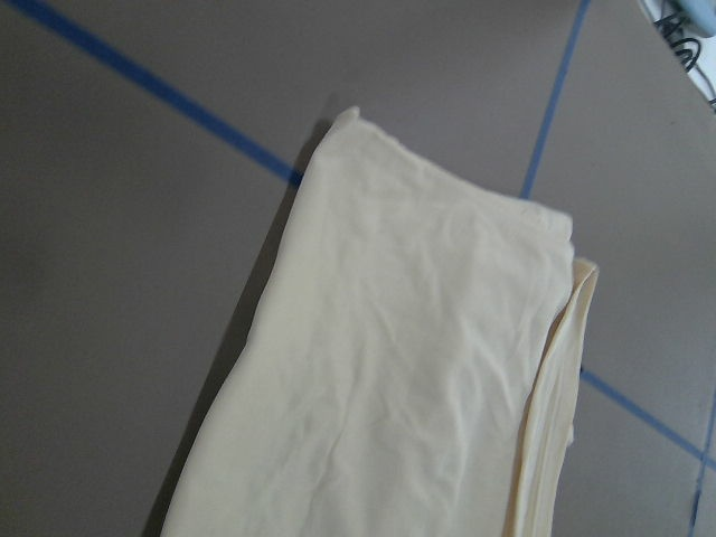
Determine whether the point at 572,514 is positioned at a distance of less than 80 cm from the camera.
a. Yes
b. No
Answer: a. Yes
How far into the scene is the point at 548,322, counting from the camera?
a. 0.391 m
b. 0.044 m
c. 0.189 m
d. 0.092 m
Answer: a. 0.391 m
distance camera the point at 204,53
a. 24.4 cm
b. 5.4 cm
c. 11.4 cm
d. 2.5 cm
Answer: a. 24.4 cm
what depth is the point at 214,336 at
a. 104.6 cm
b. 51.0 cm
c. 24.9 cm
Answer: c. 24.9 cm
